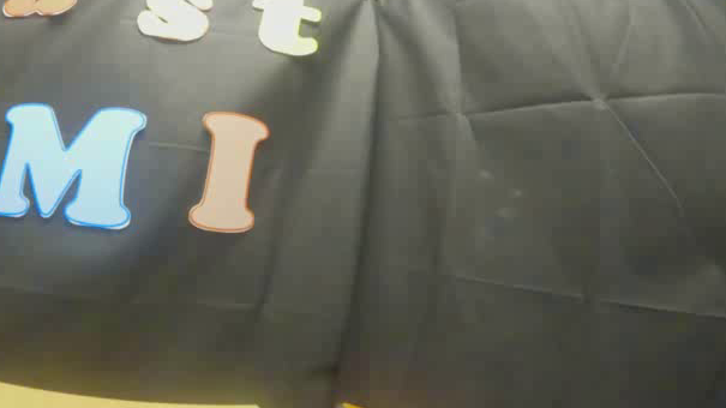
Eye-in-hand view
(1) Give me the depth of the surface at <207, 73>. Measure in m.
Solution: 0.744 m
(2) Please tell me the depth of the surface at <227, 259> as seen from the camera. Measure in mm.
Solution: 720 mm
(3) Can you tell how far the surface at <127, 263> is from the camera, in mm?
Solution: 605 mm
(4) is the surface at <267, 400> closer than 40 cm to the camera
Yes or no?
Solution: no
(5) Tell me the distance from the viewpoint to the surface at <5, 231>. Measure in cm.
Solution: 47.2 cm
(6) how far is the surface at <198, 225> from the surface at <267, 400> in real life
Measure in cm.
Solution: 47.0 cm
